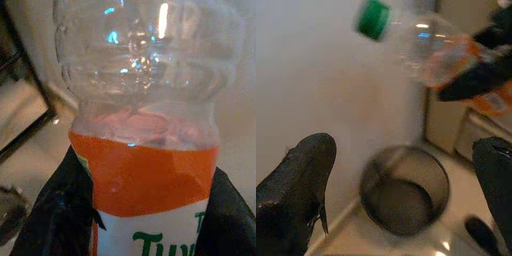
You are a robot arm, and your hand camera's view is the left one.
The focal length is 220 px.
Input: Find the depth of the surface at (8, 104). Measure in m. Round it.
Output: about 0.80 metres
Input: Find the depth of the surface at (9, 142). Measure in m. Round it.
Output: about 0.75 metres
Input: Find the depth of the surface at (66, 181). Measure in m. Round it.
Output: about 0.06 metres
